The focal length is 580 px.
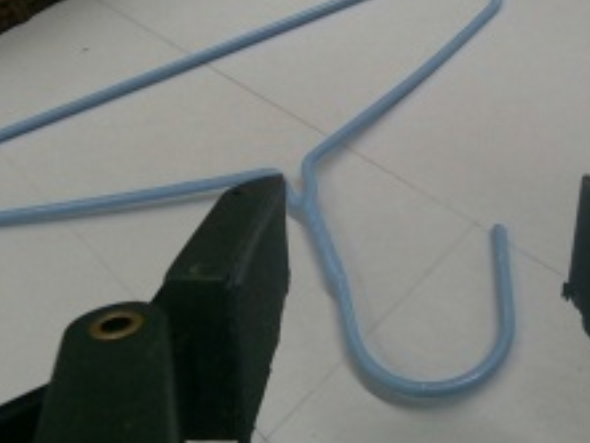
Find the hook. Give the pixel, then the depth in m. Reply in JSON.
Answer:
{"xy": [425, 388], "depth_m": 0.156}

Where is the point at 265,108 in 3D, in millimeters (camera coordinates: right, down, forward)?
(-12, -48, 249)

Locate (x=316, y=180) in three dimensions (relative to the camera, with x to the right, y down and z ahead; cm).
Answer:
(0.9, -1.5, 21.5)

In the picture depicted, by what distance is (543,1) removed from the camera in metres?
0.250

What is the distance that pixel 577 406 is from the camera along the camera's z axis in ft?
0.473

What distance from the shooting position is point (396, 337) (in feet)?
0.557

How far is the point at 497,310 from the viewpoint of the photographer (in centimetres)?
16.7

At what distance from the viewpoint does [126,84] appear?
0.282 metres

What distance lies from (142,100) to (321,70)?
0.082 m

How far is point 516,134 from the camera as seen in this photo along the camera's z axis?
0.674 ft

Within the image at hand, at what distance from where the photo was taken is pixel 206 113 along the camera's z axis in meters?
0.256

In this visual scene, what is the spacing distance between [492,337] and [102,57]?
0.778 ft

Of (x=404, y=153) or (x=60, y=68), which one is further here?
(x=60, y=68)

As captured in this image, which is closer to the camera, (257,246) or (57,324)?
(257,246)

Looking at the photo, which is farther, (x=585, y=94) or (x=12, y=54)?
(x=12, y=54)

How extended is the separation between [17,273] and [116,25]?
0.156 meters

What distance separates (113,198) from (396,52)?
0.436 feet

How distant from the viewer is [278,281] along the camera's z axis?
91 mm
